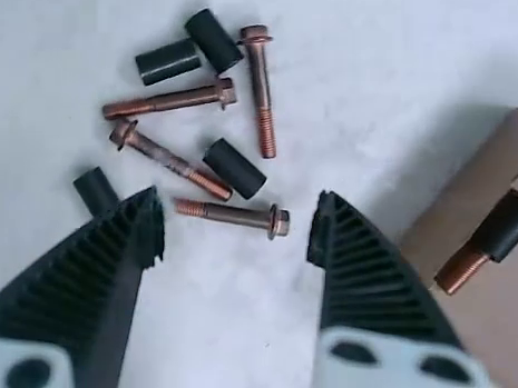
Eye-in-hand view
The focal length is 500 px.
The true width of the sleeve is 1.8 centimetres.
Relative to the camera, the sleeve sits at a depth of 26.2 centimetres.
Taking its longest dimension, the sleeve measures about 3.5 centimetres.
